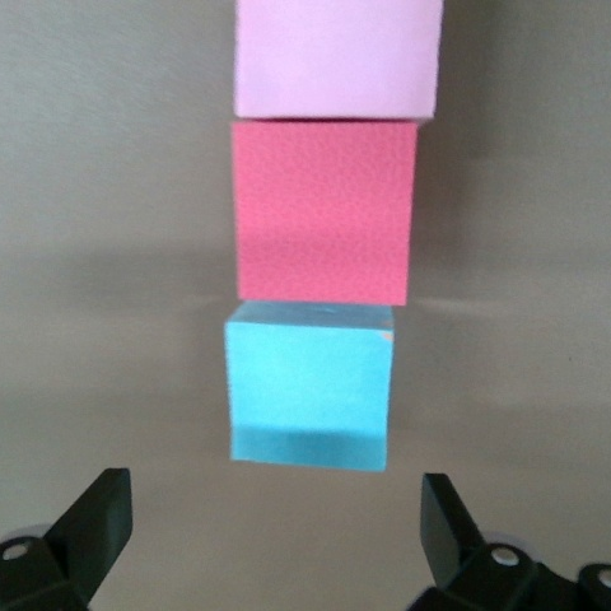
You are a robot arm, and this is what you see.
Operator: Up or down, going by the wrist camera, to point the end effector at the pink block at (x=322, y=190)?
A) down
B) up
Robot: B
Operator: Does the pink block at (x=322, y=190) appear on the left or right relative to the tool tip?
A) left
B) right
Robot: B
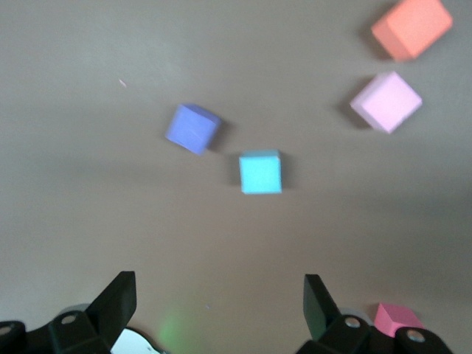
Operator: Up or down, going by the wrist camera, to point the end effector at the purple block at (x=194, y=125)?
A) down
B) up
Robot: B
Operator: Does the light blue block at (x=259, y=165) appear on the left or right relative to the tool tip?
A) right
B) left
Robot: A
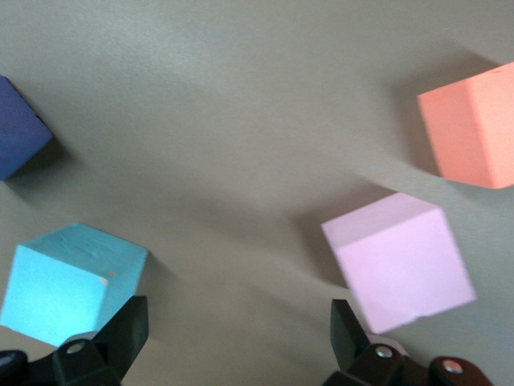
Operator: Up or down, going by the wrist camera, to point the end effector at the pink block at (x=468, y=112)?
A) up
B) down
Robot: A
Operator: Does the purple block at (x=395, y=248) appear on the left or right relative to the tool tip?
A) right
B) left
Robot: A
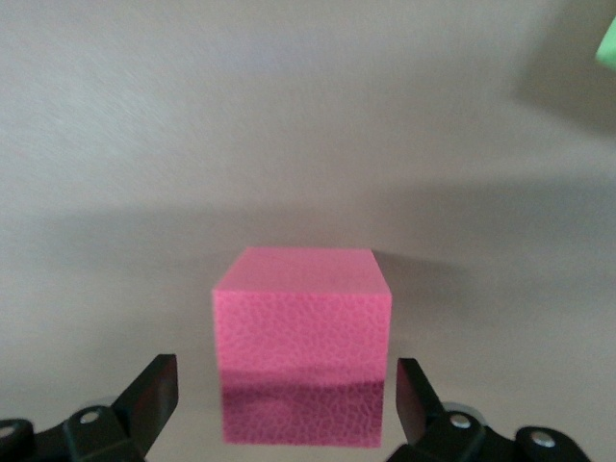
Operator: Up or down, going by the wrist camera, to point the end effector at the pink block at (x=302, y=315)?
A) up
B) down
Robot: A
